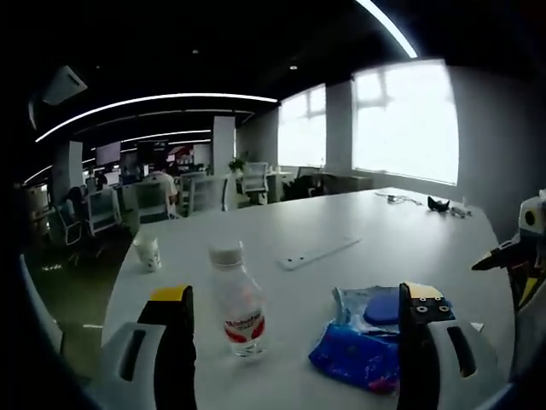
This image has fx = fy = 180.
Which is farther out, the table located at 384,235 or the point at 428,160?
the point at 428,160

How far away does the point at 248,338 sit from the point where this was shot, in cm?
15.8 centimeters

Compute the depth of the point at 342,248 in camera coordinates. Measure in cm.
52.0 centimeters

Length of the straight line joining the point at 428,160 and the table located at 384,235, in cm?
204.0 centimeters

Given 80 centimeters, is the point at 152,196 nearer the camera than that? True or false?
false

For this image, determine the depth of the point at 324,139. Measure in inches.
129.4 inches

